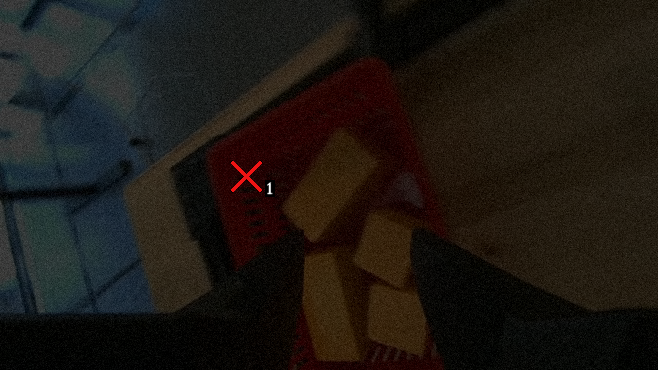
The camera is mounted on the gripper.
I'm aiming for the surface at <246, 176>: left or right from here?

Easy: left.

